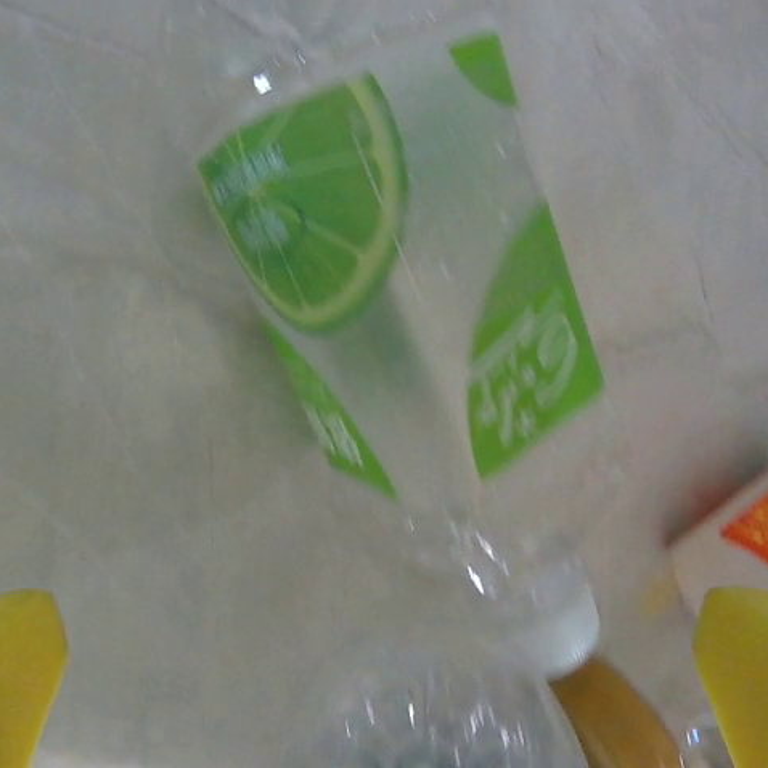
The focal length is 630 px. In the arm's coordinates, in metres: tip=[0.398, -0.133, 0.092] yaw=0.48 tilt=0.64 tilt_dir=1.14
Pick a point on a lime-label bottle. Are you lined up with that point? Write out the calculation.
Lime-label bottle: at (399, 302)
Going straight down, the gripper lands at: (232, 512)
Error right in the image ≈ 0.010 m
Error up in the image ≈ 0.048 m
Image right, in the arm's axes = (cos(yaw), sin(yaw)) = (cos(0.48), sin(0.48)) = (0.887, 0.462)
Image up, in the arm's axes = (-sin(yaw), cos(yaw)) = (-0.462, 0.887)
Move = error right × image right + error up × image up = 0.010 × (0.887, 0.462) + 0.048 × (-0.462, 0.887) = (-0.013, 0.047) m
Goal = tip + move = (0.398, -0.133) + (-0.013, 0.047) = (0.385, -0.086) m
Length of the move = √((-0.013)² + 0.047²) = 0.049 m
Lined up (within 0.02 m)? 0.049 ≥ 0.02, so no
